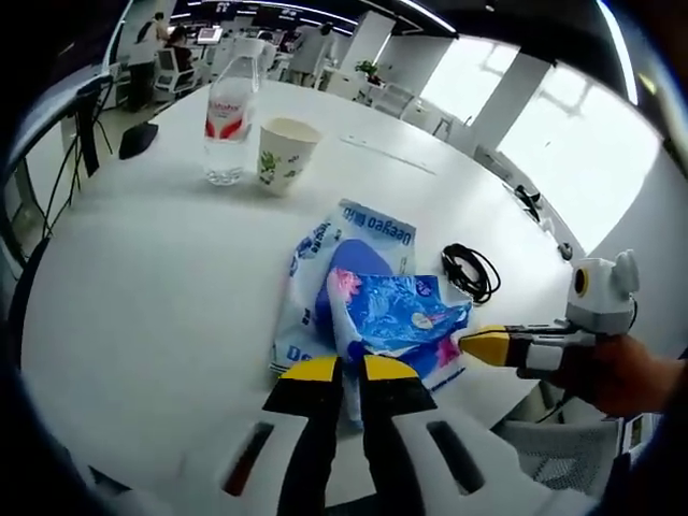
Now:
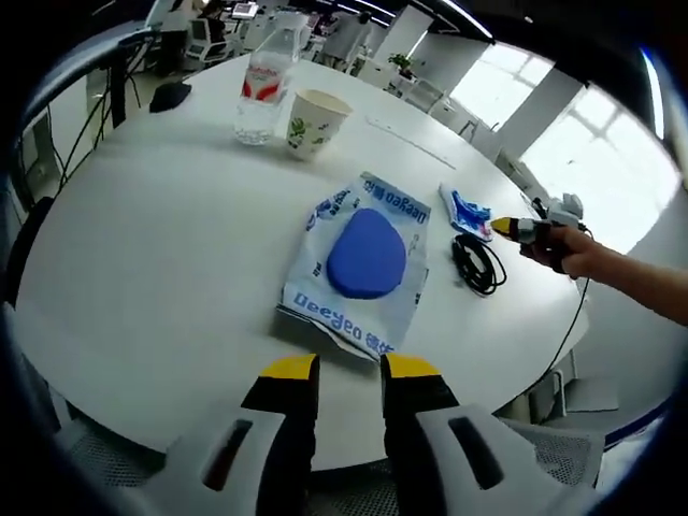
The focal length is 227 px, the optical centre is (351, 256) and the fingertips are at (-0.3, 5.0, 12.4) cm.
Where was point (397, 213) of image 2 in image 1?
[381, 238]
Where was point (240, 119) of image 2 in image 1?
[208, 160]
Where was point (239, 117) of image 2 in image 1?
[206, 158]
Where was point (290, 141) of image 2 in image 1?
[262, 177]
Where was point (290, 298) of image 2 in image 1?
[283, 354]
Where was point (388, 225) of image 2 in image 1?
[373, 253]
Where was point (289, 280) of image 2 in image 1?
[279, 335]
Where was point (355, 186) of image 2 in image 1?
[334, 216]
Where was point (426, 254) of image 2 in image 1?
[415, 276]
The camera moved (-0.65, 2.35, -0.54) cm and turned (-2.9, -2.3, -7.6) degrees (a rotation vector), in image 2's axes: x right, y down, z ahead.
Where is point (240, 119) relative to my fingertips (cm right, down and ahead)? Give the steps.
In image 1: (208, 160)
Lens distortion: too large to triangulate
Depth ≈ 21.3 cm
Right of the camera ≈ -13.3 cm
Down from the camera ≈ -16.5 cm
From the fingertips = (right, down, depth) - fingertips = (-13.3, -16.5, 21.3) - (-0.3, 5.0, 12.4) = (-13.0, -21.5, 8.9) cm
Between the fingers? no
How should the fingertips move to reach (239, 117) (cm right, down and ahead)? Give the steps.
In image 1: (206, 158)
Lens distortion: too large to triangulate
Depth ≈ 21.1 cm
Right of the camera ≈ -13.5 cm
Down from the camera ≈ -16.7 cm
From the fingertips = (right, down, depth) - fingertips = (-13.5, -16.7, 21.1) - (-0.3, 5.0, 12.4) = (-13.2, -21.7, 8.7) cm
Between the fingers? no
